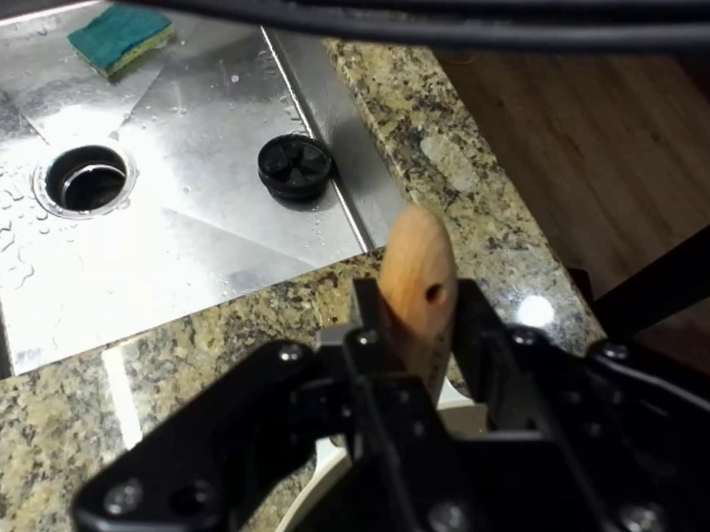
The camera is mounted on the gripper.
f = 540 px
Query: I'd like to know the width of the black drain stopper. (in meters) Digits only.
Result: 0.087
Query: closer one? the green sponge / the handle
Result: handle
